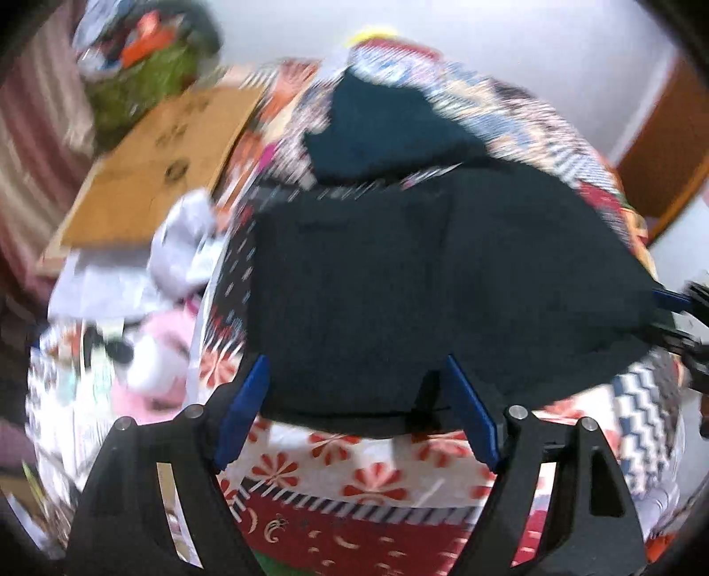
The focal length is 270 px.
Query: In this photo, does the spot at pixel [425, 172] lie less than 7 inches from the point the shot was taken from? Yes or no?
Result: no
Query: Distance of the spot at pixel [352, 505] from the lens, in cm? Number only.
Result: 11.4
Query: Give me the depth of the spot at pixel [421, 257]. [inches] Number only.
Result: 7.8
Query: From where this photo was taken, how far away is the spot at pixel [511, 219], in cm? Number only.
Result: 19.3
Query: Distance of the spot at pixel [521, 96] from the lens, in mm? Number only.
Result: 516
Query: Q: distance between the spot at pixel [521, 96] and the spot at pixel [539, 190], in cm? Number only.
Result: 60.3
